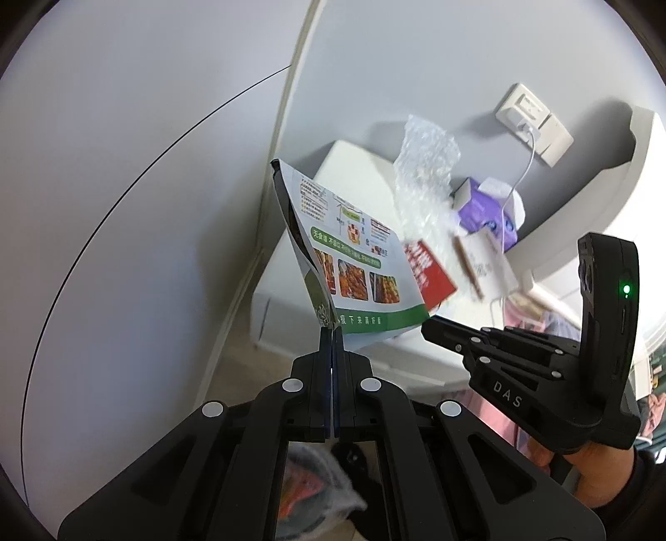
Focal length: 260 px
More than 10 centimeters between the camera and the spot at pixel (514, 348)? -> yes
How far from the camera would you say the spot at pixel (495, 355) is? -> 13.1 centimeters
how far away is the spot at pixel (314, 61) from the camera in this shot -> 31.4 centimeters
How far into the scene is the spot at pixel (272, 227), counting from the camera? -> 70.2 centimeters
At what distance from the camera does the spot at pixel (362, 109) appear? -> 38.2 centimeters
